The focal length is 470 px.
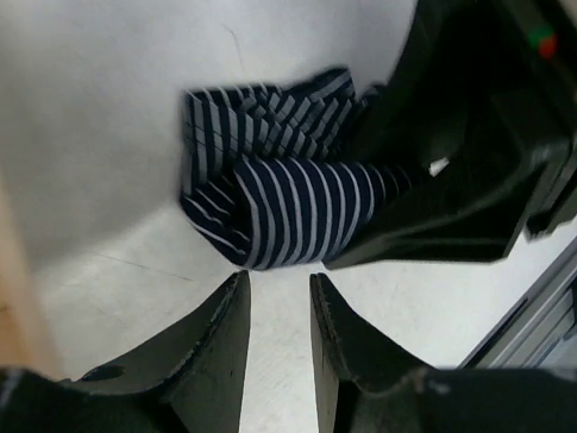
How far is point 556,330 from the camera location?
445 mm

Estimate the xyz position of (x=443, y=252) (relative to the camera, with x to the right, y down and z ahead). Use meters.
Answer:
(0.068, 0.016, 0.203)

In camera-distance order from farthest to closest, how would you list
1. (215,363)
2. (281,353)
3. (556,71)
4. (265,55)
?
(281,353) > (265,55) > (556,71) > (215,363)

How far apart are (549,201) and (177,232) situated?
143 millimetres

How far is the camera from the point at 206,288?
0.712ft

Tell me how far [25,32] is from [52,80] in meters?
0.016

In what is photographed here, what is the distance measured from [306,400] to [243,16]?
0.210 m

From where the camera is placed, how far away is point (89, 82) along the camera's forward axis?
16.8 centimetres

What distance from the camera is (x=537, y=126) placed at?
118mm

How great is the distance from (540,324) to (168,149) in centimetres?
38.7

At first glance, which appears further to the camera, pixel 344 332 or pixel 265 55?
pixel 265 55

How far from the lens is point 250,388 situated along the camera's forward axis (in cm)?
24.8

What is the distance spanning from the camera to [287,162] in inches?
7.23

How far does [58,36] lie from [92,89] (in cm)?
2.0

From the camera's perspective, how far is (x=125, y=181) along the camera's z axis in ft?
0.605

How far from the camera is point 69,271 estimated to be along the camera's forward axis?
0.182 m

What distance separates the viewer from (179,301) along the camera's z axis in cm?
21.1

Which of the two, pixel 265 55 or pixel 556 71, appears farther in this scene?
pixel 265 55

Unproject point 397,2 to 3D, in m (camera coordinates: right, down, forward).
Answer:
(0.055, -0.107, 0.234)

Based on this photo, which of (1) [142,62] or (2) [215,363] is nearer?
(2) [215,363]

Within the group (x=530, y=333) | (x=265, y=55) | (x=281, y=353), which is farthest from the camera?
(x=530, y=333)

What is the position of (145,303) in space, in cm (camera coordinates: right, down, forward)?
(-6.2, 3.8, 20.2)
